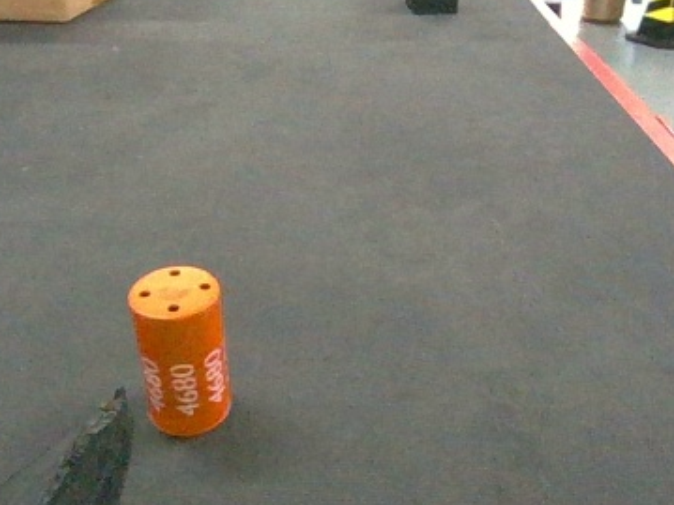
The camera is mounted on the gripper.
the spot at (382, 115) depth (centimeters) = 84.2
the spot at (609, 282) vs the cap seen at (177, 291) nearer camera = cap seen at (177, 291)
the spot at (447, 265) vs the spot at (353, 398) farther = spot at (447, 265)
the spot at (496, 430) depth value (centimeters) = 40.5
